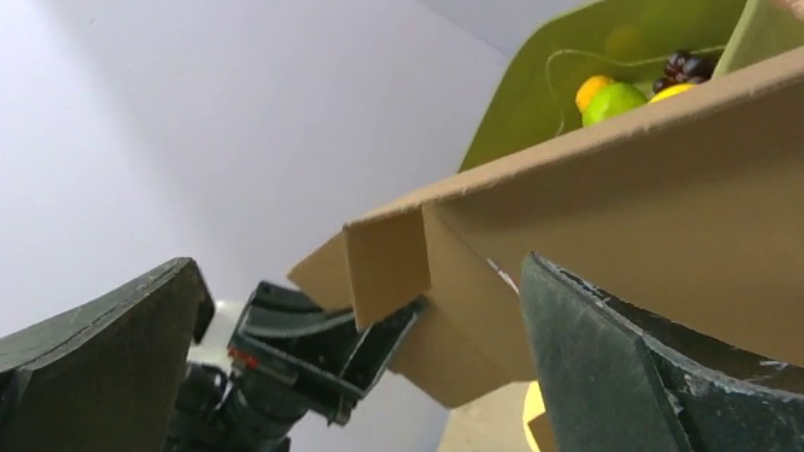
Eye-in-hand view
is the cardboard at pixel 669,203 more right than the gripper fingers
[1] Yes [2] No
1
Along the approach direction, how far must the gripper still advance to reach the cardboard at pixel 669,203?
[1] 4 centimetres [2] 2 centimetres [3] 10 centimetres [4] 6 centimetres
4
